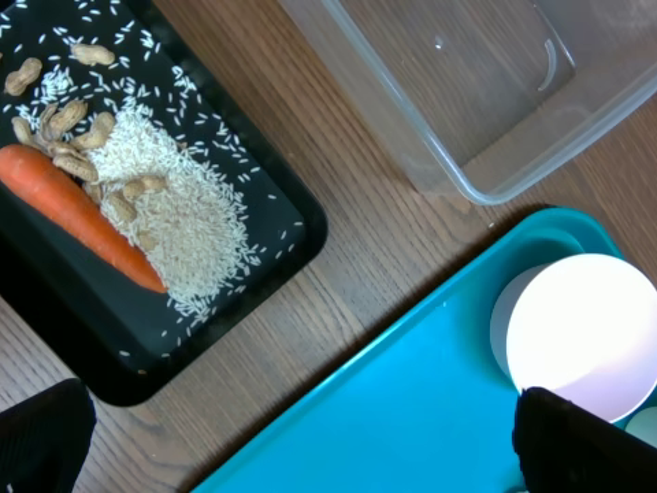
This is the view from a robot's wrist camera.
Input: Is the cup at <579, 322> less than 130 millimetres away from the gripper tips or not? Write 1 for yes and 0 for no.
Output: 0
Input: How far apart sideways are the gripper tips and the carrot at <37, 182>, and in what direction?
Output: left: 169 millimetres
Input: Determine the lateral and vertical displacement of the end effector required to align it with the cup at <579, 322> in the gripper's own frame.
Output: right: 207 millimetres; down: 125 millimetres
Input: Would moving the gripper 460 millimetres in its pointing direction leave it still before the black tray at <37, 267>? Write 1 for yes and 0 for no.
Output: 0
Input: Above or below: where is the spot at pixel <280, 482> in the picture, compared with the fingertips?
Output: below
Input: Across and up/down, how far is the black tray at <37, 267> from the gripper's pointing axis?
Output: left: 185 millimetres; down: 75 millimetres
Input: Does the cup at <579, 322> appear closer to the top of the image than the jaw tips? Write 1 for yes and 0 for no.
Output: 1
